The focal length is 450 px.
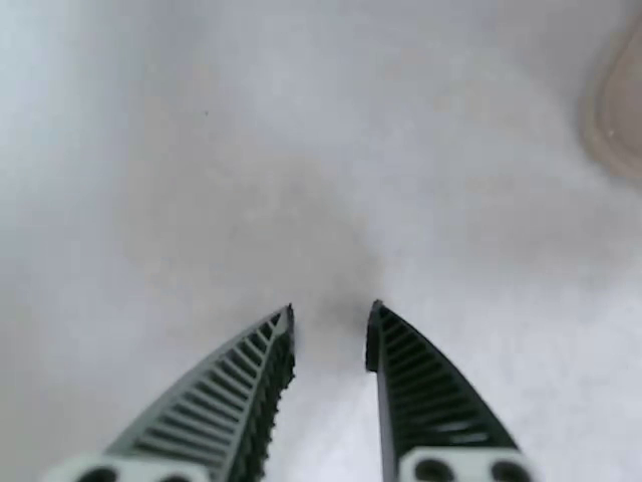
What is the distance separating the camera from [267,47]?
13.1cm

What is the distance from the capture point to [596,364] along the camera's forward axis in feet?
0.415

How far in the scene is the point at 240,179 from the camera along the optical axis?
13.4cm

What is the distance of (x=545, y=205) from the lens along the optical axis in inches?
4.95

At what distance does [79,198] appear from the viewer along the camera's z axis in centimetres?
13.9

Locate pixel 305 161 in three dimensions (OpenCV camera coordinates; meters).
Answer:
(-0.005, -0.023, 0.132)

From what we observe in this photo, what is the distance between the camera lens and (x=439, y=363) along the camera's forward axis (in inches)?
4.00

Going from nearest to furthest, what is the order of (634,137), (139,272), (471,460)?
(471,460), (634,137), (139,272)

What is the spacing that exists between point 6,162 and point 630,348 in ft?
0.628

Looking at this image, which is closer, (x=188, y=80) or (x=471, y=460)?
(x=471, y=460)

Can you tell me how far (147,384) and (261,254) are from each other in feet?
0.177

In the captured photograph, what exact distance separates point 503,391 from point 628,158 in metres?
0.072

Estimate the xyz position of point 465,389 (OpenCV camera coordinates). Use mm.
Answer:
(30, 30, 94)

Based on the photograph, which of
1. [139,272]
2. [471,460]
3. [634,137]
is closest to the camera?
[471,460]

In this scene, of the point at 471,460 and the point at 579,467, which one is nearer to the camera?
the point at 471,460

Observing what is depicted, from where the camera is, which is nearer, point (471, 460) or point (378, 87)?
point (471, 460)

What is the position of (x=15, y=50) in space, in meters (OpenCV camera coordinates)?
(-0.094, -0.059, 0.139)

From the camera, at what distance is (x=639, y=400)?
0.412 ft

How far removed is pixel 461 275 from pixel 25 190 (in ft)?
0.441

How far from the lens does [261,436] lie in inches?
3.53

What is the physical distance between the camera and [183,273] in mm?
137

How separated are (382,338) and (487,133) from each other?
6.4 centimetres
